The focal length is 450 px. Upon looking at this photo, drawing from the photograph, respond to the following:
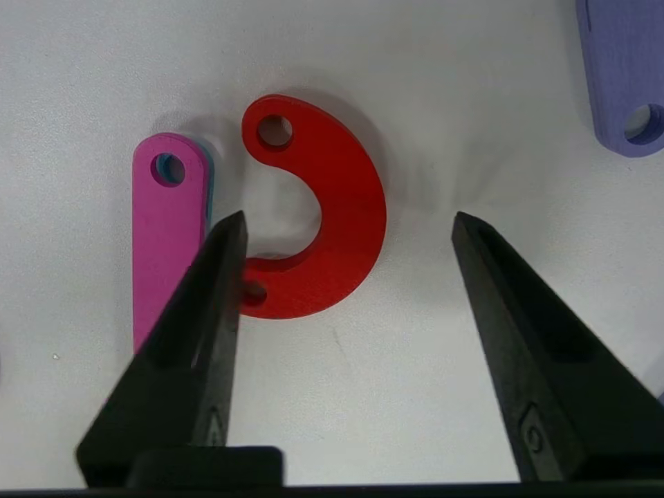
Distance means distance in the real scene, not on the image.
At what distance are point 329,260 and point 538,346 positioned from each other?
2.68 inches

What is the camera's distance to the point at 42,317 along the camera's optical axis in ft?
0.511

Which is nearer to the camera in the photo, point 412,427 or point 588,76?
point 588,76

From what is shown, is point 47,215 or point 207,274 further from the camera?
point 47,215

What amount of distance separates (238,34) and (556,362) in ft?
0.343

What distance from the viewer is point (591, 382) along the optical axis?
72 mm

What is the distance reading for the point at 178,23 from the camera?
0.114 metres

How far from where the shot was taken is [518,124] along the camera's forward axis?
121mm

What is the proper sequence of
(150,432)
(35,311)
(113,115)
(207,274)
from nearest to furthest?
(150,432) < (207,274) < (113,115) < (35,311)

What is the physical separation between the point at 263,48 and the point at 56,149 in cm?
6.9

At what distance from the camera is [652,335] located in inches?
5.80

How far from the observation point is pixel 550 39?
0.112 meters

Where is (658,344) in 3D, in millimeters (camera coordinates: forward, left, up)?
(148, -107, -31)

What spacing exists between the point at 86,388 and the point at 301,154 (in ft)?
0.418

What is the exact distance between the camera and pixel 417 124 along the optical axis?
0.122 m

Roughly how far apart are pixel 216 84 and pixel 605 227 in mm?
119

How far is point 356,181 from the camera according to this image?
12.4 cm

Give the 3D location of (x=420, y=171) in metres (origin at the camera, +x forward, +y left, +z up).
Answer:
(0.128, -0.025, 0.022)

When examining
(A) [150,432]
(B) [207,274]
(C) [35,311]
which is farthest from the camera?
(C) [35,311]

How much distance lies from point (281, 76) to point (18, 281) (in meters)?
0.115

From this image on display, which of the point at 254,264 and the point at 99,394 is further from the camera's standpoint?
the point at 99,394

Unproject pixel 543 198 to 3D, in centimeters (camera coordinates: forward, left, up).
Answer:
(12.9, -6.1, 1.4)

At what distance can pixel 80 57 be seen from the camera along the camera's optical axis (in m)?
0.118
